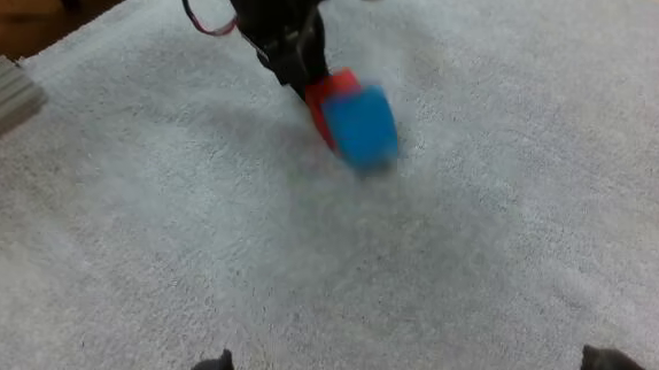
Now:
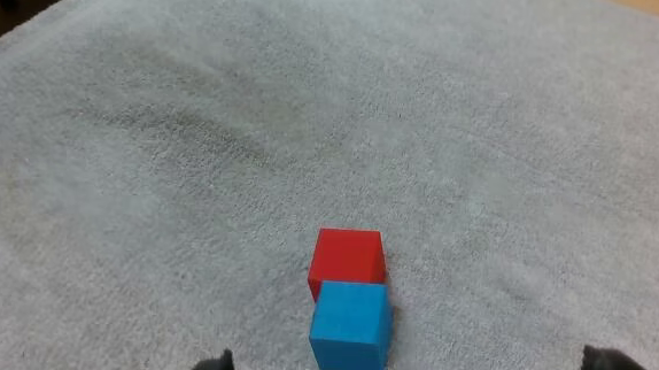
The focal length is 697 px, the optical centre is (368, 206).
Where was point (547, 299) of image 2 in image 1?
[602, 307]
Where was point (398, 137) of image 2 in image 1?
[452, 139]
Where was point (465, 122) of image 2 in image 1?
[521, 125]
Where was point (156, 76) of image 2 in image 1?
[215, 76]
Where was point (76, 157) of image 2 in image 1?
[137, 154]
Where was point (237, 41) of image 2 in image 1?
hidden
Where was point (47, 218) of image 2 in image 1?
[109, 213]
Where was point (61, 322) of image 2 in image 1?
[120, 313]
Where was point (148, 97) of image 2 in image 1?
[207, 96]
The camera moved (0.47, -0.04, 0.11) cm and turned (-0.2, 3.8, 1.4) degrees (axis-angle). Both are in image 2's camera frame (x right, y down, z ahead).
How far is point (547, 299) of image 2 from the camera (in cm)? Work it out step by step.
Match in image 1: (602, 307)
Lens distortion: small
With the camera's turn undone = (602, 307) rotated by (0.2, -3.8, -1.4) degrees = (554, 297)
Shift in x = 554 − 547 = 7 px, too small to triangulate
Depth by eye ≈ 43.7 cm
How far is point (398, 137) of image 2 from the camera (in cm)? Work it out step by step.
Match in image 1: (452, 139)
Lens distortion: small
With the camera's turn undone = (452, 139) rotated by (0.2, -3.8, -1.4) degrees = (404, 135)
Shift in x = 404 − 398 = 6 px, too small to triangulate
Depth by eye ≈ 53.6 cm
